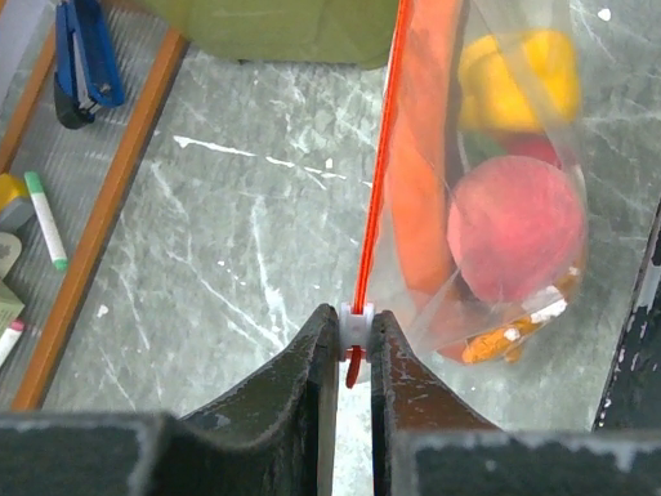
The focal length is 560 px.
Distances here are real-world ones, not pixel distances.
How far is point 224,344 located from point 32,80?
0.385 metres

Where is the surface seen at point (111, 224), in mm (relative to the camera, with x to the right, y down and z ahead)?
(-211, -22, 559)

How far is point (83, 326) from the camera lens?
0.550 metres

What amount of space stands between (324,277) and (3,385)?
0.347 m

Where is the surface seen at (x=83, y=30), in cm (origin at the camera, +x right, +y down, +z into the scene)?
(-24.6, -21.8, 57.8)

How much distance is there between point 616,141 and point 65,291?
1.616 ft

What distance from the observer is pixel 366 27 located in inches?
16.16

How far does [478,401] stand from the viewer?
378 mm

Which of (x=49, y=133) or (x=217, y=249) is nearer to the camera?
(x=217, y=249)

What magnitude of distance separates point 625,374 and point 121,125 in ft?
1.688

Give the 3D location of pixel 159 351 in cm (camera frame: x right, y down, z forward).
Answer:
(-15.0, 9.1, 50.5)

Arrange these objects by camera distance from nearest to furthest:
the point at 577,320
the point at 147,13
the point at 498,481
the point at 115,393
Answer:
the point at 498,481 → the point at 577,320 → the point at 115,393 → the point at 147,13

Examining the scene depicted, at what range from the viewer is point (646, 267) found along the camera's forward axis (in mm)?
351

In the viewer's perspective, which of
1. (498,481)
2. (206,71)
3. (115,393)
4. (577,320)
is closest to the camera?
(498,481)

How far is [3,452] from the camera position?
35 millimetres

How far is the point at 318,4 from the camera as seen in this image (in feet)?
1.227

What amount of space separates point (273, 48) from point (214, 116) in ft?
0.358

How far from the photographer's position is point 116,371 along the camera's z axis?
1.706ft

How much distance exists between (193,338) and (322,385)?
42.1 cm

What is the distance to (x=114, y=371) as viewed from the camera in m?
0.522

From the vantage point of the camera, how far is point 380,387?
0.297 feet

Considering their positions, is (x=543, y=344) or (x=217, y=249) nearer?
(x=543, y=344)
